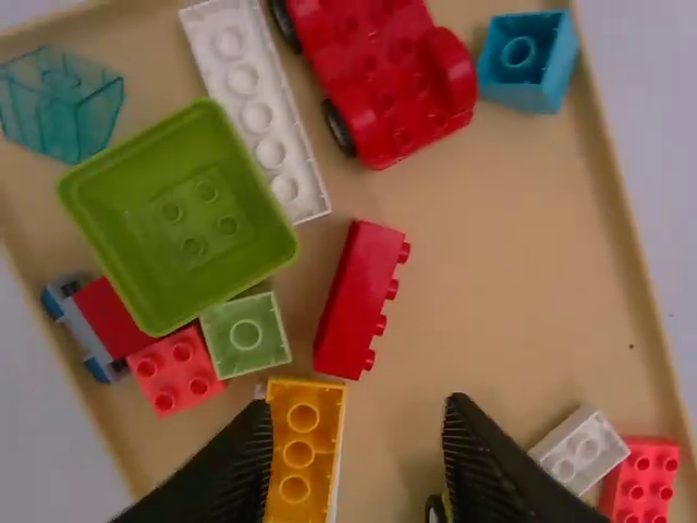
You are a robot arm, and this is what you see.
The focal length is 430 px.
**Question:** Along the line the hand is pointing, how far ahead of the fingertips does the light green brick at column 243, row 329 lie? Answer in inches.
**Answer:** Estimated 3.3 in.

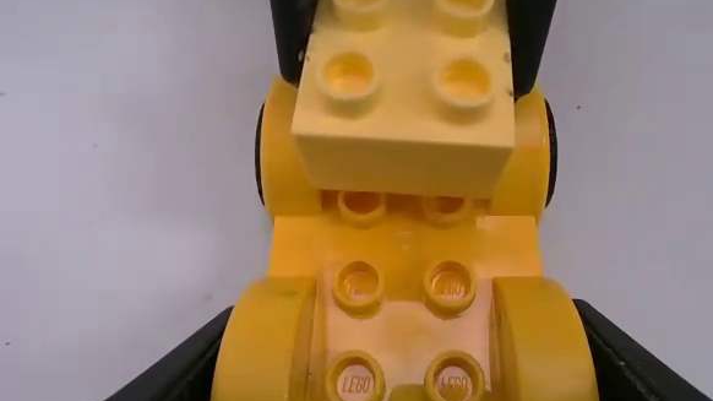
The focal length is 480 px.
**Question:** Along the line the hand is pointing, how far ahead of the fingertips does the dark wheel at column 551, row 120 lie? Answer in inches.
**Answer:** Estimated 0.9 in.

